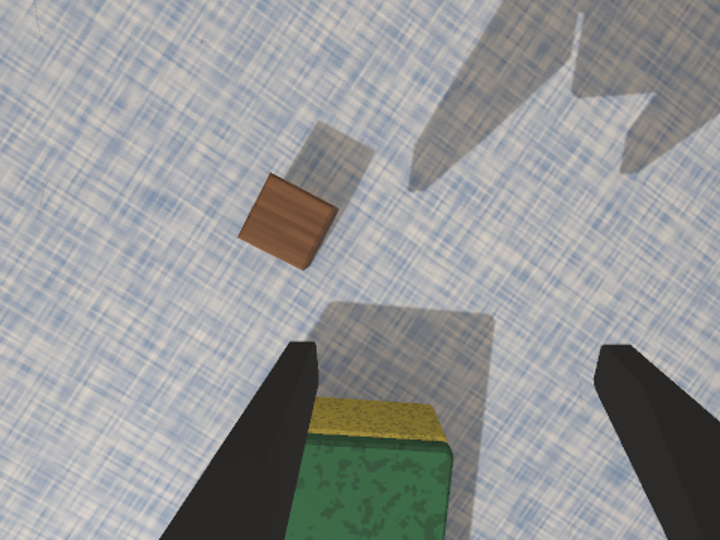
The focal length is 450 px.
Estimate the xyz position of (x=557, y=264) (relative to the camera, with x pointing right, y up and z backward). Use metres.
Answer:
(0.070, 0.002, -0.154)

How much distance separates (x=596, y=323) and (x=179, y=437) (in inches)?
5.96

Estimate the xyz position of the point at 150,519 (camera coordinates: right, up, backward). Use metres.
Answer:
(-0.072, -0.087, -0.161)

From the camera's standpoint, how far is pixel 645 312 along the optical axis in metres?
0.16

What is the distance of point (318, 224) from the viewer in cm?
13.2

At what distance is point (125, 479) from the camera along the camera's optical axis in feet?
0.53

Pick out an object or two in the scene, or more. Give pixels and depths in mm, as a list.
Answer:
- cube (288, 222): 131 mm

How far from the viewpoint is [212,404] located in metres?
0.16

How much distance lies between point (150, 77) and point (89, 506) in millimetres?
146

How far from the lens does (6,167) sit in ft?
0.49

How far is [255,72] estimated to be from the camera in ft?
0.49

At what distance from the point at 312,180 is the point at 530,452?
124 millimetres

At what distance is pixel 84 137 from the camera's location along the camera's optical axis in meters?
0.15

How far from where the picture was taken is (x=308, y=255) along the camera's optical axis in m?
0.13

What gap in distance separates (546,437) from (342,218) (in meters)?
0.11
